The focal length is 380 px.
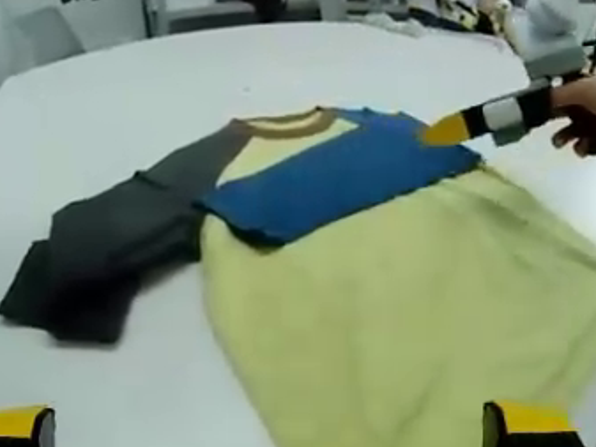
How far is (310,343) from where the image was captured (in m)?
0.216

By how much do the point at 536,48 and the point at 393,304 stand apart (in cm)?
25.4

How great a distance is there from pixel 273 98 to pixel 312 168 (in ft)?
0.707

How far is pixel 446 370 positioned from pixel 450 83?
2.086 feet

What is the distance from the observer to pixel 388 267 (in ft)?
0.875

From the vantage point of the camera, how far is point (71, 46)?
5.247 ft

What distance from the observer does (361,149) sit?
0.400 metres

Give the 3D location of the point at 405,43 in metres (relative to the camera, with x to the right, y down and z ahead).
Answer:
(0.321, -0.524, 0.975)

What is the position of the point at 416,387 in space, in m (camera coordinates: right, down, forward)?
(0.070, 0.093, 0.194)

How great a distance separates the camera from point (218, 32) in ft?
3.106

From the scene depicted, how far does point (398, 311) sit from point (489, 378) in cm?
7.6

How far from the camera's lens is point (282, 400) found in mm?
187

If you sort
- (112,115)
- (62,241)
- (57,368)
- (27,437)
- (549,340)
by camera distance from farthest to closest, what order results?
(112,115) > (62,241) > (549,340) > (57,368) > (27,437)

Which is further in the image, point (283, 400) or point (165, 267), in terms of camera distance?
point (165, 267)

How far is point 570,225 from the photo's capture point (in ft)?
1.091

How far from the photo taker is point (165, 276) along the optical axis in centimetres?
25.1

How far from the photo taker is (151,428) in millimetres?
166

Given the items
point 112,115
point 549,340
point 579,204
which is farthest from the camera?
point 112,115

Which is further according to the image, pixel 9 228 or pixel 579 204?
pixel 579 204

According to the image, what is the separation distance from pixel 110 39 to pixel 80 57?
5.558ft

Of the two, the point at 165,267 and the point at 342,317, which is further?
the point at 165,267

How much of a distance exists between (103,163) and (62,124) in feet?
0.576

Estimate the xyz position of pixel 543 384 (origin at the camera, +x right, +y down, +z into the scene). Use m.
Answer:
(0.165, 0.102, 0.192)
